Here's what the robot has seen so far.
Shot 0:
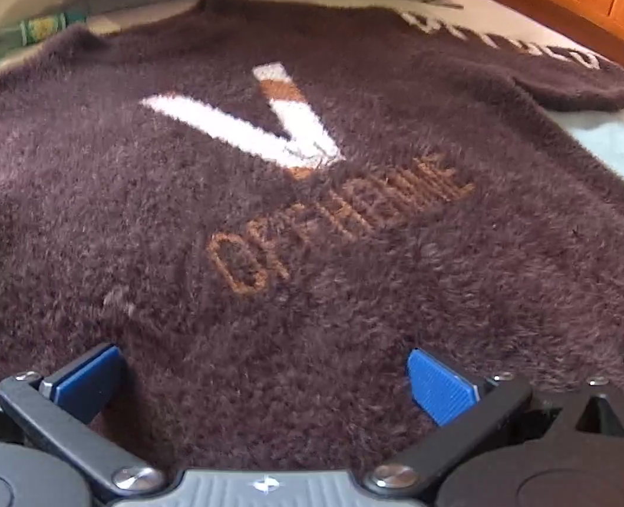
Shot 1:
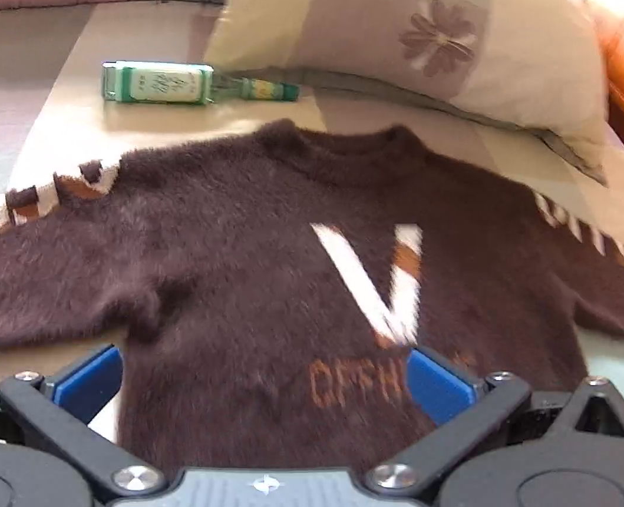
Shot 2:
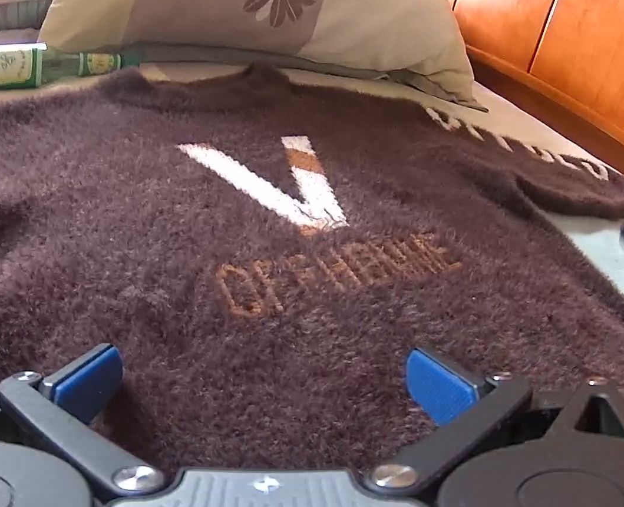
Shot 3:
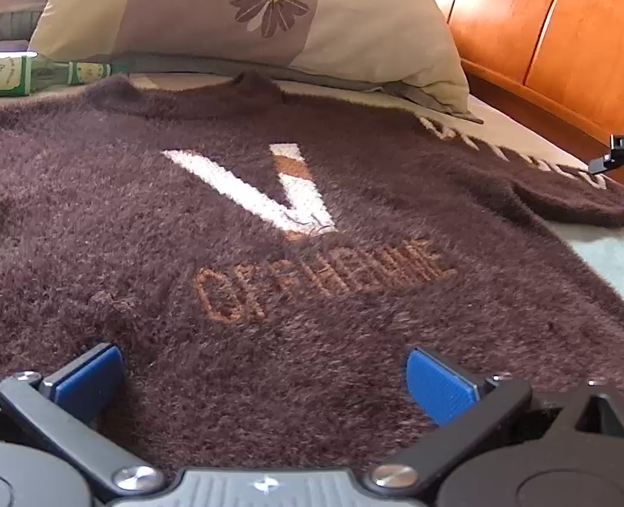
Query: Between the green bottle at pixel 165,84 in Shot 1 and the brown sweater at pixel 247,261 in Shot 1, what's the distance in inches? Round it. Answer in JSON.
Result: {"result_in": 10}
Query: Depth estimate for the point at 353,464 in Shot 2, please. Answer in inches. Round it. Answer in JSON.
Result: {"result_in": 6}
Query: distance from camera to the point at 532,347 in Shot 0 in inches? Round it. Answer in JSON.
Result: {"result_in": 7}
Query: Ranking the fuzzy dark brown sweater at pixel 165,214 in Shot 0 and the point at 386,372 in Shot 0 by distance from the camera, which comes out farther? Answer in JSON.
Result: {"result": "fuzzy dark brown sweater at pixel 165,214 in Shot 0"}
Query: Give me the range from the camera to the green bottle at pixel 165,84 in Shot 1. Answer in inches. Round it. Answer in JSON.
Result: {"result_in": 18}
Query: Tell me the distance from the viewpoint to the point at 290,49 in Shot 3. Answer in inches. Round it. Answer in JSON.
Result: {"result_in": 21}
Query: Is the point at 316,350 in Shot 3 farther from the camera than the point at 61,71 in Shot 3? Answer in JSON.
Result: {"result": false}
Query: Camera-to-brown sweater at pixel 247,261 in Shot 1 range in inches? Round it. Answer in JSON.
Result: {"result_in": 15}
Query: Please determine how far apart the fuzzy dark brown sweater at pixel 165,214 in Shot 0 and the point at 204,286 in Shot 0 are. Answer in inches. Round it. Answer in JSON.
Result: {"result_in": 2}
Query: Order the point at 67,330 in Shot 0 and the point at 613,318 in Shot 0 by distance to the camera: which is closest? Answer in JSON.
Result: {"result": "point at 67,330 in Shot 0"}
